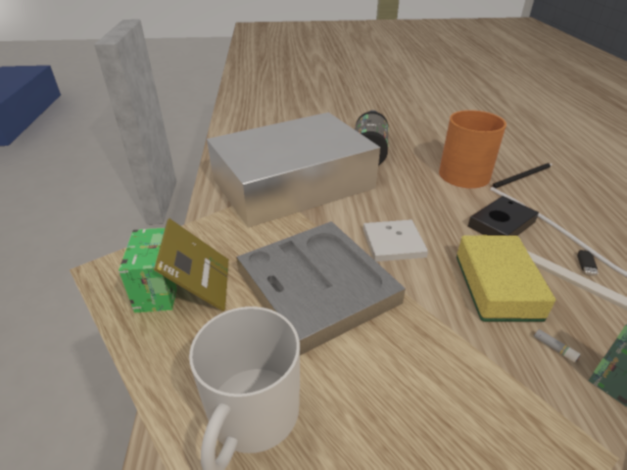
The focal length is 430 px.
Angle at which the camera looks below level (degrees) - 38 degrees
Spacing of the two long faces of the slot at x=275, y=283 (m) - 0.010 m
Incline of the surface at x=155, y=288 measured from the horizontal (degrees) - 90 degrees
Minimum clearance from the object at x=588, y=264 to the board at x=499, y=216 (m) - 0.072 m
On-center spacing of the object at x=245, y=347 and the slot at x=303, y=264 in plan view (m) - 0.177 m
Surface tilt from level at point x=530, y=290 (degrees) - 0 degrees
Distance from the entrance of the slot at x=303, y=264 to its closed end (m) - 0.006 m
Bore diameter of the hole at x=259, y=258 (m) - 0.026 m
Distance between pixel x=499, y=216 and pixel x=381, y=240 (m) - 0.187 m
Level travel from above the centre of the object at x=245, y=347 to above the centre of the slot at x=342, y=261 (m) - 0.199 m
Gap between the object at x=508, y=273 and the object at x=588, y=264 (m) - 0.079 m
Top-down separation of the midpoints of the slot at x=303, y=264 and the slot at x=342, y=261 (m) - 0.047 m
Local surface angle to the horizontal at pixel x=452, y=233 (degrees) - 0 degrees
